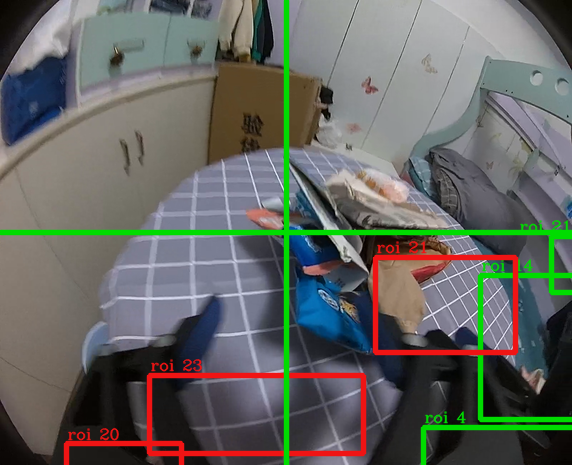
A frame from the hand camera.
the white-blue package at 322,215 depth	152 mm.
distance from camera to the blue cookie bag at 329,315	113 mm.
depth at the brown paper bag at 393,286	157 mm.
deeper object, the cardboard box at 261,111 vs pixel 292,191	The cardboard box at 261,111.
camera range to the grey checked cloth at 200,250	190 mm.
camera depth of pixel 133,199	630 mm.
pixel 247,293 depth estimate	172 mm.
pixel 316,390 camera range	128 mm.
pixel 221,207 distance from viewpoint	238 mm.
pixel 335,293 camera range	139 mm.
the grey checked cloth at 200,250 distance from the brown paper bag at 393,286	170 mm.
